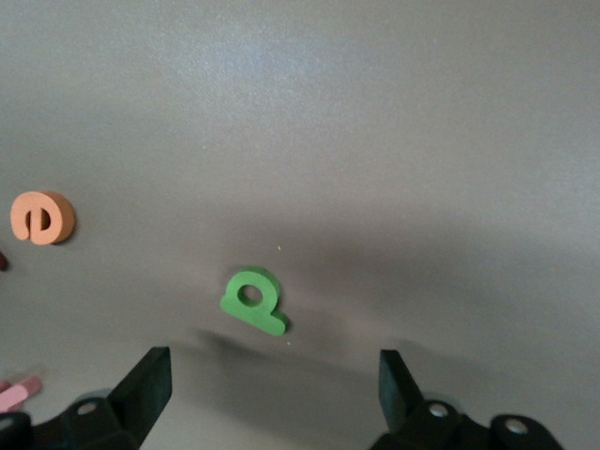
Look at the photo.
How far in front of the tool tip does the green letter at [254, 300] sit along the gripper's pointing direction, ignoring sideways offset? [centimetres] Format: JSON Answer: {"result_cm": 1.1}
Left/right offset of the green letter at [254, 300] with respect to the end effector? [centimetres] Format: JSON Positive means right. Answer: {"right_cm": -1.2}
